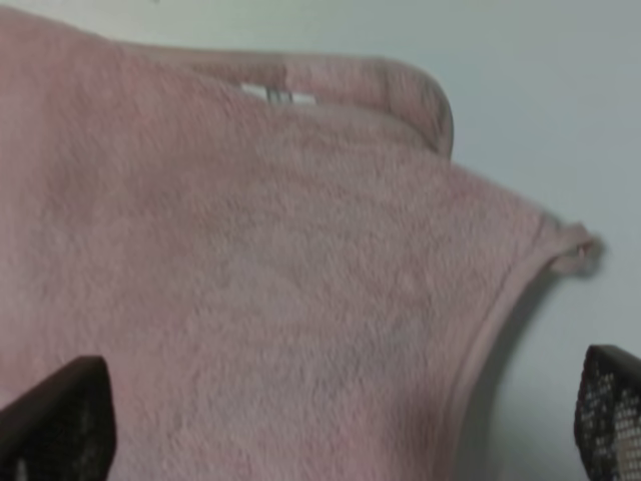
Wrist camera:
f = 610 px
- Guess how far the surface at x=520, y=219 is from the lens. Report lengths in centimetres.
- 21.2 centimetres
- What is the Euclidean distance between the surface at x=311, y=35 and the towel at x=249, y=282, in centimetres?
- 10.1 centimetres
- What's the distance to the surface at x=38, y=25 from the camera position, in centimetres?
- 23.5 centimetres
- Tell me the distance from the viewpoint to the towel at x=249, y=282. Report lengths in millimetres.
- 232 millimetres
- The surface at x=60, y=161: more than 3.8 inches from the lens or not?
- yes
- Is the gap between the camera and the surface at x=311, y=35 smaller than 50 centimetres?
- yes
